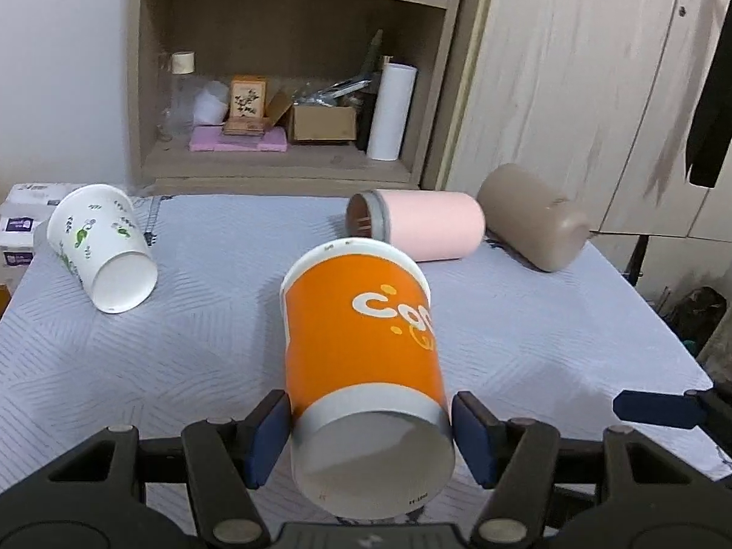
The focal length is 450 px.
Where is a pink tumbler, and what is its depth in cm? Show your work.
Pixel: (433, 225)
Edges: (346, 224), (484, 227)
Size in the image = √((484 − 346)² + (227 − 224)²) = 138 px
Real size ≈ 12.2 cm
Depth = focal length × real size / size in the image = 450 × 12.2 / 138 = 39.8 cm
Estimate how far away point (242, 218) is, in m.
0.407
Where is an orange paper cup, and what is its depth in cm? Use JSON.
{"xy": [372, 452], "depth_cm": 13.9}
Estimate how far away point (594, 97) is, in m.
0.665
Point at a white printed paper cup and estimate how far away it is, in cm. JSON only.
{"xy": [93, 228], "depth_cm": 26.5}
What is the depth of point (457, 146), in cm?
68.8
